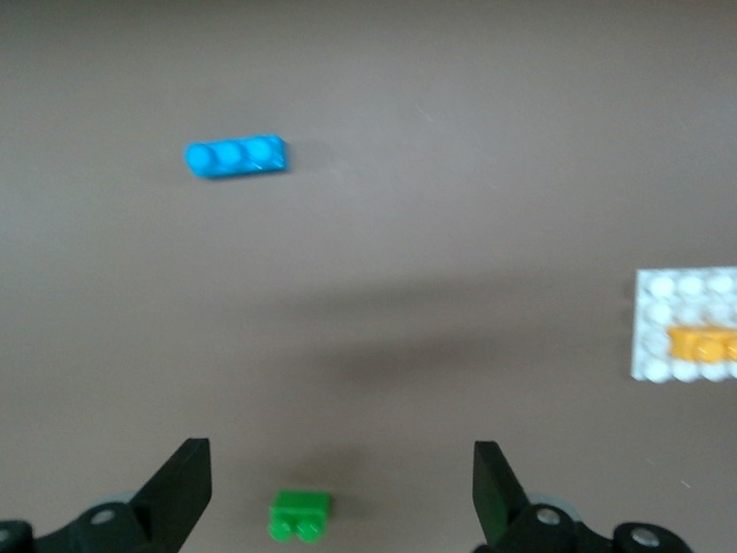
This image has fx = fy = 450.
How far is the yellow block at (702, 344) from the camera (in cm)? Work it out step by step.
True span ≈ 3.7 cm
Endpoints: (702, 327), (702, 362)
Apparent span = 362 − 327 = 35 px
Depth = focal length × true span / apparent span = 450 × 3.7 / 35 = 47.6 cm
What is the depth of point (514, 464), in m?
0.54
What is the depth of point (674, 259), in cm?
50.0
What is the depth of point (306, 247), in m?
0.51
